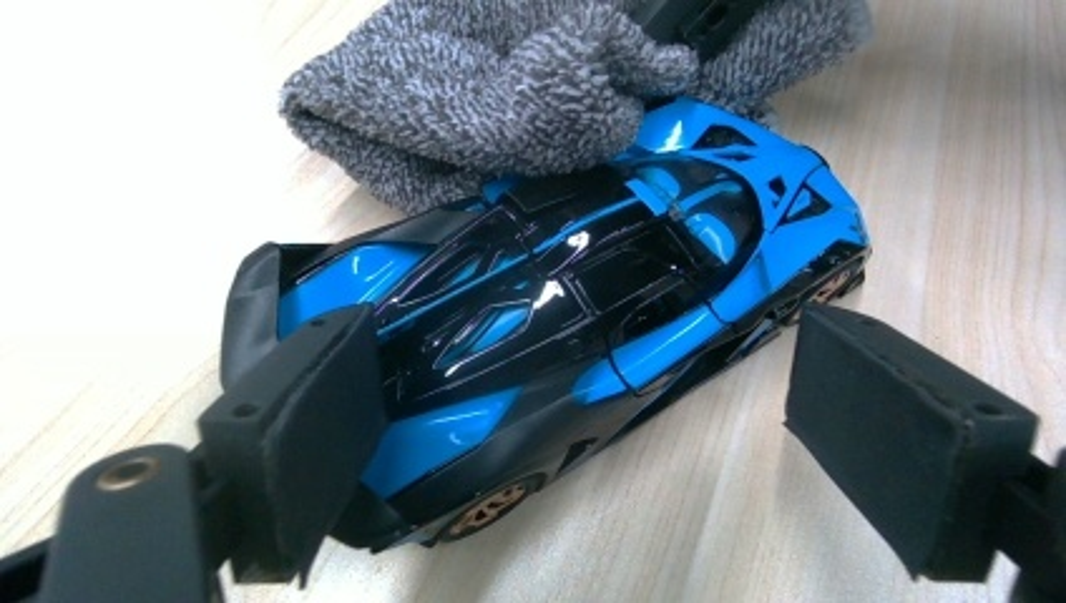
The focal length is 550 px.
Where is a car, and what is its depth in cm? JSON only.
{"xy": [579, 290], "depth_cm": 10.9}
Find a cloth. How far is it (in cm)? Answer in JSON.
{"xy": [471, 91], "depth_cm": 12.7}
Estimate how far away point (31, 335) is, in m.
0.145
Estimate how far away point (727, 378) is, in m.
0.133
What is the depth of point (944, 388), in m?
0.067
